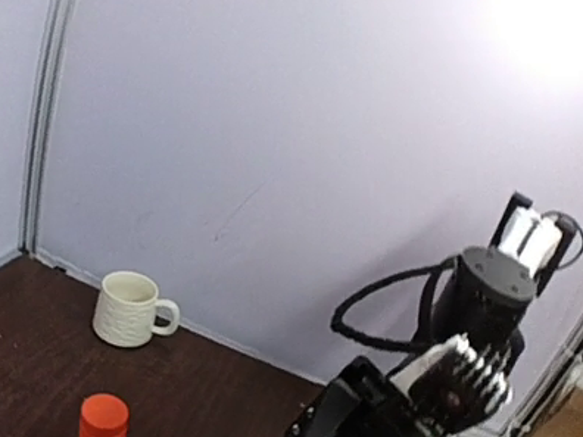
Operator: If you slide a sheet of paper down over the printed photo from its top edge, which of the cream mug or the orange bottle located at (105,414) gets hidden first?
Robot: the cream mug
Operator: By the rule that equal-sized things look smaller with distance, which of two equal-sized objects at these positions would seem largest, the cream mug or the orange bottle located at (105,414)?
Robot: the orange bottle
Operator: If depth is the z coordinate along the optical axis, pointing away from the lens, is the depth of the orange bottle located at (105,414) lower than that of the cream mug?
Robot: yes
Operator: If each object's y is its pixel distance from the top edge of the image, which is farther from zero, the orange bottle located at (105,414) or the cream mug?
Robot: the orange bottle
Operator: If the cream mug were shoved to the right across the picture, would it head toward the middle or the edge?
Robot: the middle
